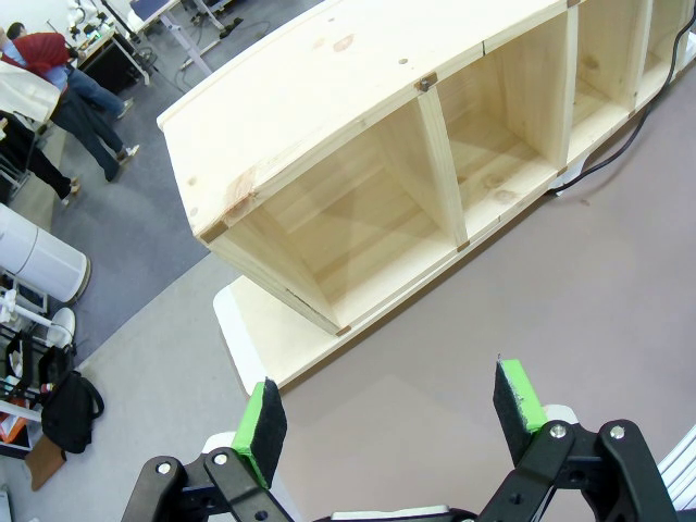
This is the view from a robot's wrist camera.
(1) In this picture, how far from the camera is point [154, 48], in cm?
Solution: The distance from the camera to point [154, 48] is 385.3 centimeters.
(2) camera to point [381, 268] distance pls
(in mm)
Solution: Point [381, 268] is at a depth of 522 millimeters.
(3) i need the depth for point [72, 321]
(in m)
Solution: Point [72, 321] has a depth from the camera of 2.192 meters.
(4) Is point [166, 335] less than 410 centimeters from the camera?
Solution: yes
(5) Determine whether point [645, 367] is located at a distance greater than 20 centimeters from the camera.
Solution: yes
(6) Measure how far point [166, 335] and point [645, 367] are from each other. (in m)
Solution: The segment joining point [166, 335] and point [645, 367] has a length of 1.990 meters.
